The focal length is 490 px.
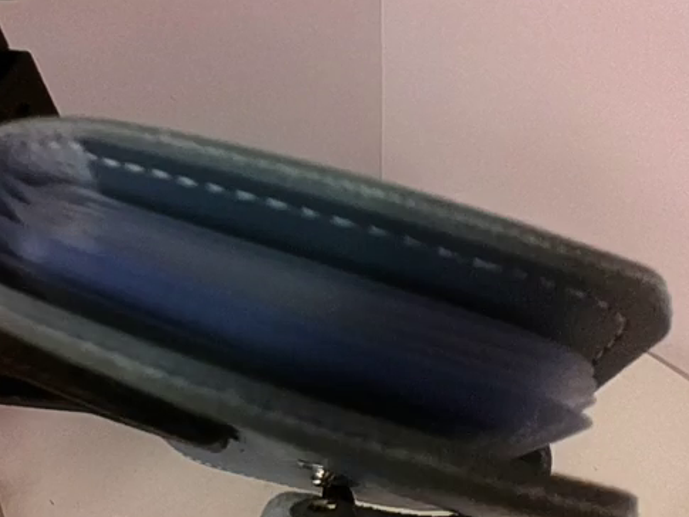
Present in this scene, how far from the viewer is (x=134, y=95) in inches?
19.04

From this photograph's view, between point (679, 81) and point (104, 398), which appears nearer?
point (104, 398)

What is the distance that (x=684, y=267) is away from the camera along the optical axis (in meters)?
0.486

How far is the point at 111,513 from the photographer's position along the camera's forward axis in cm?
39.3

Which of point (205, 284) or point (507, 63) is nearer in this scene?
point (205, 284)

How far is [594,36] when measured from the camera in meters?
0.463

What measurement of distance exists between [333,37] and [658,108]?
43.2 cm

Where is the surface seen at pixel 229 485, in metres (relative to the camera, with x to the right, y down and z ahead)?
(-0.109, 0.219, 0.428)

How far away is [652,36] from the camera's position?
411 millimetres

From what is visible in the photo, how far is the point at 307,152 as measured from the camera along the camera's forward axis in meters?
0.698

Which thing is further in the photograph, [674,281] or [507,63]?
[507,63]

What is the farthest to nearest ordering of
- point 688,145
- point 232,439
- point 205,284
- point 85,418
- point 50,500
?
1. point 85,418
2. point 688,145
3. point 50,500
4. point 232,439
5. point 205,284

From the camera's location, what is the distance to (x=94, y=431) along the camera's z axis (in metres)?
0.468

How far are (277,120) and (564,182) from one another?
15.13 inches

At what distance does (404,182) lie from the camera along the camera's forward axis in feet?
2.626

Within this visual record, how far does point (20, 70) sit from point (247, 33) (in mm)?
502

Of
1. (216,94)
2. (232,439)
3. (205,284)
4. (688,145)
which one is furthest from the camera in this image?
(216,94)

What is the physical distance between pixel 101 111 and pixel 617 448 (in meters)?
0.660

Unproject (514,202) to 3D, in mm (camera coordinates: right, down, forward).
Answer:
(237, -78, 649)

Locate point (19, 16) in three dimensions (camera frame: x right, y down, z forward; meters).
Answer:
(-0.309, -0.238, 0.358)

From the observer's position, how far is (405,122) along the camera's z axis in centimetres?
74.3

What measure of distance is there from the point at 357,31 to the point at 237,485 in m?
0.609

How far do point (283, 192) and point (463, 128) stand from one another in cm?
67.1
